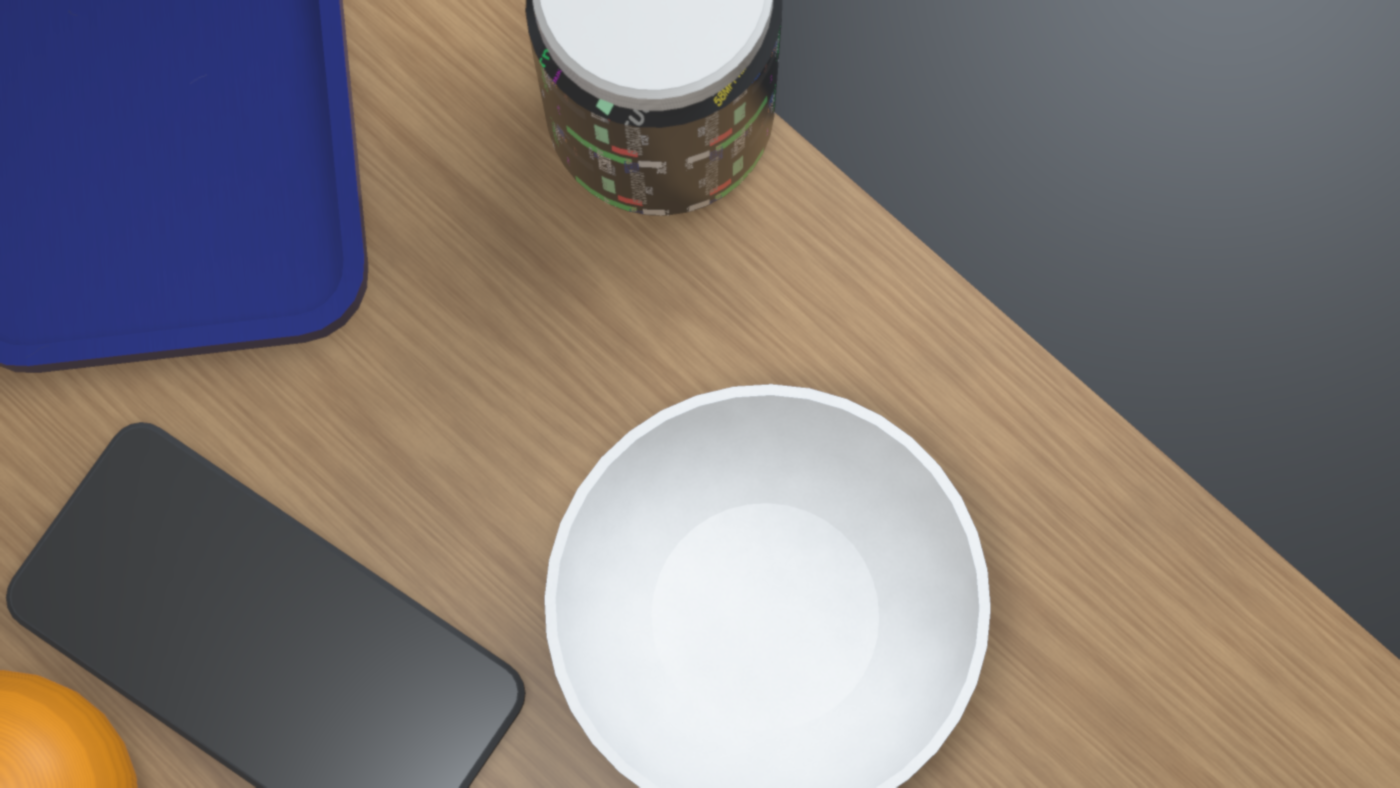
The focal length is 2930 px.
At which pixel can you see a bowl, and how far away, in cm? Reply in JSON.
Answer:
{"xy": [767, 597], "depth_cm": 86.3}

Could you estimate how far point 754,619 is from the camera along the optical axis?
2.828ft

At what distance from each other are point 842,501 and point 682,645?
0.063m

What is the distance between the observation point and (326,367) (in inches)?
34.67

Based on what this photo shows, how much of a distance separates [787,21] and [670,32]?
0.446ft

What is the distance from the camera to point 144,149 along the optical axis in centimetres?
89.0

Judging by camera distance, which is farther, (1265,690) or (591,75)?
(1265,690)

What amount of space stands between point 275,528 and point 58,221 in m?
0.117

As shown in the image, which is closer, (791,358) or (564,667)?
(564,667)

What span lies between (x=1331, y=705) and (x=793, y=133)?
0.234 metres

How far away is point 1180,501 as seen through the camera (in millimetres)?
872

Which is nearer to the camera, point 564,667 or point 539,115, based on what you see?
point 564,667

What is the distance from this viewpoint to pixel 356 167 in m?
0.883

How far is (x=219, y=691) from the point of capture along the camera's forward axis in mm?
855

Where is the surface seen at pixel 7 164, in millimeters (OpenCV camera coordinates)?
(-210, -70, 889)

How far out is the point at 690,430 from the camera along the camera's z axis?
2.783ft

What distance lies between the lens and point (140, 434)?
34.20 inches

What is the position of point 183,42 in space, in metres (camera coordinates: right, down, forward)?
(-0.158, -0.108, 0.896)
